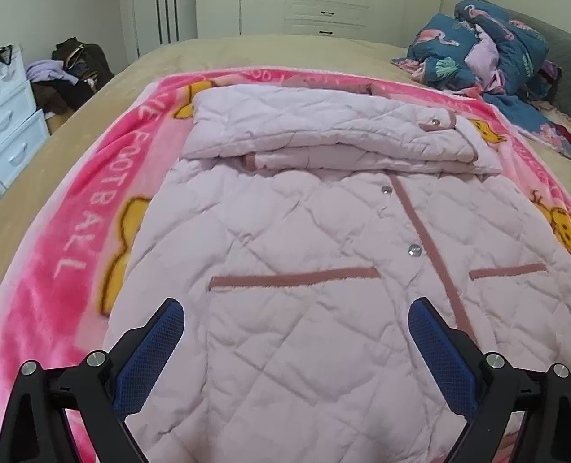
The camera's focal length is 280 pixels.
Does the photo show a tan bed?
yes
Depth to the bright pink cartoon blanket at [70, 227], please. (Unit: cm)
28.1 cm
